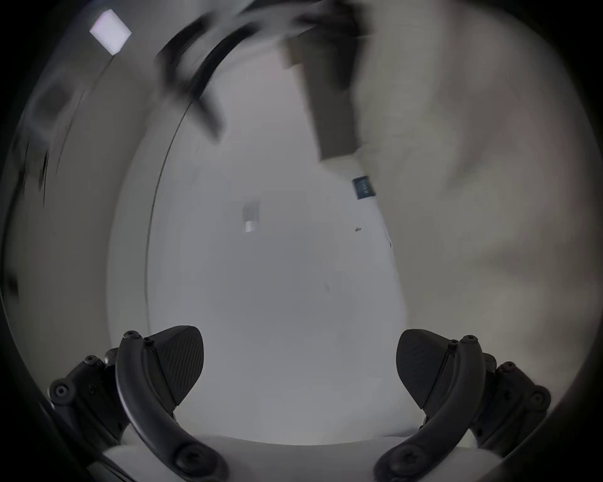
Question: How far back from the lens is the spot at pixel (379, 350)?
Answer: 0.94 m.

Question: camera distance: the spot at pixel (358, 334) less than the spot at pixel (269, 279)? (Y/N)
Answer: Y.

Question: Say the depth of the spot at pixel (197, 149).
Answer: 2.04 m.

